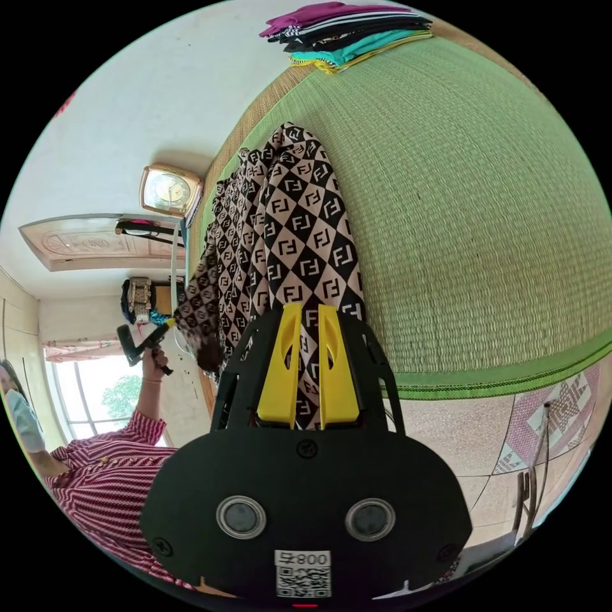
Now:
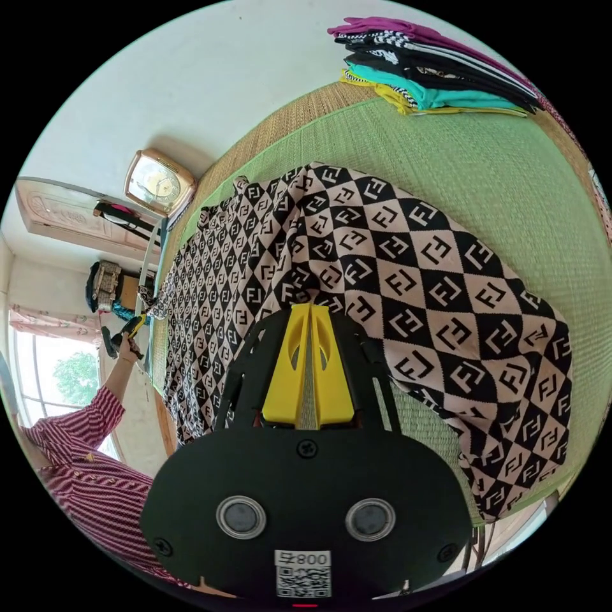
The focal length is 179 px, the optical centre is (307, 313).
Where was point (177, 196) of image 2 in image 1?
[189, 196]
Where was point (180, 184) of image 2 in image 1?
[189, 185]
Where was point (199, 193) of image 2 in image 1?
[207, 187]
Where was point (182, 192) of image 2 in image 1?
[192, 191]
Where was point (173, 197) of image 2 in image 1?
[185, 198]
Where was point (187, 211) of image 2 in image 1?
[201, 204]
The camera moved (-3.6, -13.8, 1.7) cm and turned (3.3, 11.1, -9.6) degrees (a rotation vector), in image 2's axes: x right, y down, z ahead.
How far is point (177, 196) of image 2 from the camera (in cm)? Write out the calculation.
Match in image 1: (189, 196)
Lens distortion: too large to triangulate
Estimated depth ~ 61.2 cm
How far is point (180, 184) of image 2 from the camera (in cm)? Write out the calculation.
Match in image 1: (189, 185)
Lens distortion: too large to triangulate
Estimated depth ~ 55.3 cm
